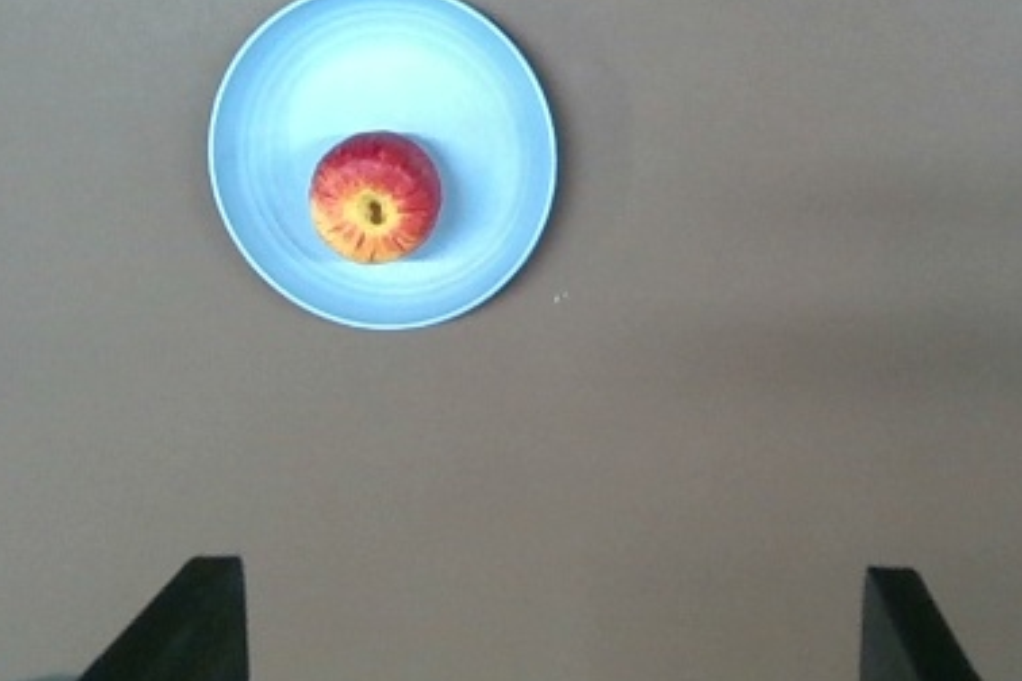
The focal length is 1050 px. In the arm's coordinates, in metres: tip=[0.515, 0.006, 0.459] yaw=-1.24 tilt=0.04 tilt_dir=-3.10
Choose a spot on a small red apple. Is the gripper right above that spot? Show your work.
Small red apple: at (374, 201)
Where the gripper would land: (614, 235)
Error right in the picture ≈ -0.126 m
Error up in the picture ≈ 0.030 m
Picture right, in the arm's axes = (cos(yaw), sin(yaw)) = (cos(-1.24), sin(-1.24)) = (0.325, -0.946)
Picture up, in the arm's axes = (-sin(yaw), cos(yaw)) = (0.946, 0.325)
Move = error right × picture right + error up × picture up = -0.126 × (0.325, -0.946) + 0.030 × (0.946, 0.325) = (-0.013, 0.129) m
New position = tip + move = (0.515, 0.006) + (-0.013, 0.129) = (0.502, 0.135) m
Distance to move = √((-0.013)² + 0.129²) = 0.130 m
Lined up (within 0.02 m)? 0.130 ≥ 0.02, so no
